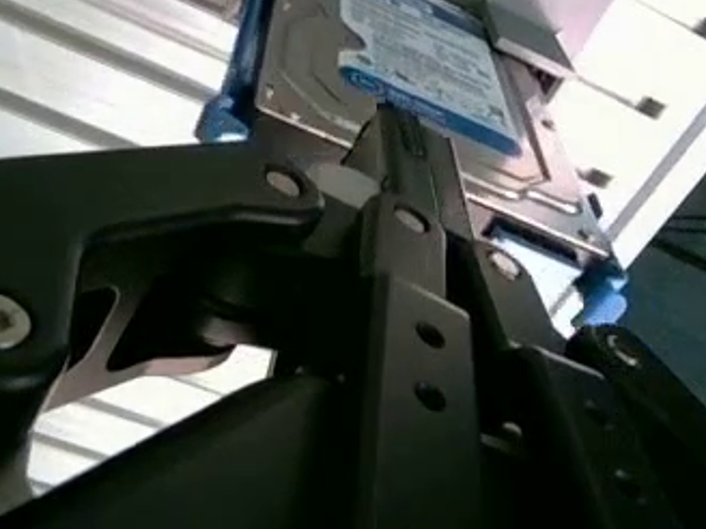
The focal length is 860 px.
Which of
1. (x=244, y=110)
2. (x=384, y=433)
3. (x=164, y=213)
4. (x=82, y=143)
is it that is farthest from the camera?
(x=82, y=143)

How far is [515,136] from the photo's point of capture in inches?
9.88

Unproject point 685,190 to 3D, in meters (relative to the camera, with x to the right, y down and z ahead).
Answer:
(0.154, -0.035, 0.394)

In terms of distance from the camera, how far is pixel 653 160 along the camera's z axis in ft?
1.262

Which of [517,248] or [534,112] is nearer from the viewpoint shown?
[517,248]

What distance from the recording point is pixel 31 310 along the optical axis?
0.258 ft

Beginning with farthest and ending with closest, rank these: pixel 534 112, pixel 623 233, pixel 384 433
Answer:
pixel 623 233 → pixel 534 112 → pixel 384 433

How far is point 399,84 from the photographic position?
0.239m

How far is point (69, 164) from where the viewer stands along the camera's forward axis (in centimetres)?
10.0

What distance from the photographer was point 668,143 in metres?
0.379

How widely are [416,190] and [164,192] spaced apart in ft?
0.168

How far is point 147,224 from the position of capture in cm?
9.8

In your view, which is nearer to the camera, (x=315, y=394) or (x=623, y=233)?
(x=315, y=394)

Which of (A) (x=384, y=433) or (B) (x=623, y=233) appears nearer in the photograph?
(A) (x=384, y=433)

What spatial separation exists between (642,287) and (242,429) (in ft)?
4.761

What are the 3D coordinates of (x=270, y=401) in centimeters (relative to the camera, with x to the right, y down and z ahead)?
(-0.9, 1.4, 8.8)

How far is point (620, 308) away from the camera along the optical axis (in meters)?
0.223

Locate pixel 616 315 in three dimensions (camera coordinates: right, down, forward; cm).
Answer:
(6.9, 1.3, 22.4)

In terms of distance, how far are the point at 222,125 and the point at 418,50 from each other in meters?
0.098

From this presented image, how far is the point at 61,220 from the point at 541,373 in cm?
5.7

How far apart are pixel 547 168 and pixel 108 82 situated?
0.662ft

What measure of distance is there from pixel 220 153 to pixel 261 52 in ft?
0.362

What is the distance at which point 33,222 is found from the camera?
0.290ft
